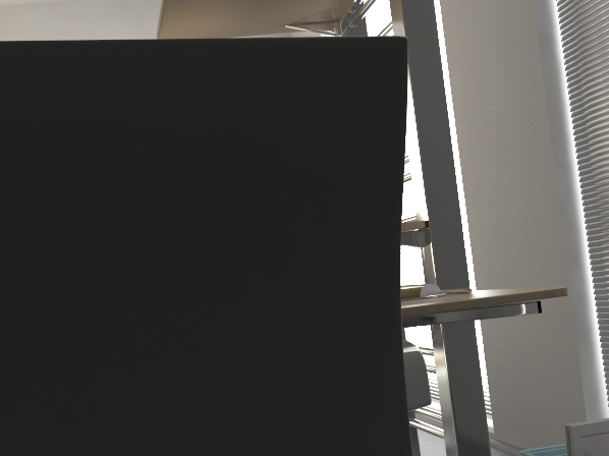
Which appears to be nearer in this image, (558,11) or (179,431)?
(179,431)

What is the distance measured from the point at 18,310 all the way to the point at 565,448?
2284 millimetres

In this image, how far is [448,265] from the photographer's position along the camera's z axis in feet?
6.29

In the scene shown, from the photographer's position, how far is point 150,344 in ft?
3.01

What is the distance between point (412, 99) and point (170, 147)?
1.12 m

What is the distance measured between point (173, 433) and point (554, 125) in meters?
2.51

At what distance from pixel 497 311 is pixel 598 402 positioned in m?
1.77

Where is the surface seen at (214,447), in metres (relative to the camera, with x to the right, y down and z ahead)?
(-0.10, 0.23, 0.95)

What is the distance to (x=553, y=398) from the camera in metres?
3.32

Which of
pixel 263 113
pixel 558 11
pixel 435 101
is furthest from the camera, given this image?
pixel 558 11

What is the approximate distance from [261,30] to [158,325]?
5.23 feet

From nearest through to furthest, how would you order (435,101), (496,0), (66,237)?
(66,237), (435,101), (496,0)

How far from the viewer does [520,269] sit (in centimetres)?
348

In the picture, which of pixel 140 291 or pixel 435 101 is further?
pixel 435 101

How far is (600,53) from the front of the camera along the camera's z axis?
9.73 feet

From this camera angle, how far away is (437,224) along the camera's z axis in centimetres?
192

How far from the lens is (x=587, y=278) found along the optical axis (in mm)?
3146

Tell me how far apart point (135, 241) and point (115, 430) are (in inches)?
7.7

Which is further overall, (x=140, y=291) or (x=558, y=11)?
(x=558, y=11)

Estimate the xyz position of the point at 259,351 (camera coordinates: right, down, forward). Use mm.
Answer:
(-49, 134, 973)

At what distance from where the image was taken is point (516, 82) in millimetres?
3362

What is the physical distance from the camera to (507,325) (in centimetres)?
364

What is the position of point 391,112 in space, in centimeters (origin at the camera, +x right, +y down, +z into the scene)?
(9, -12, 100)
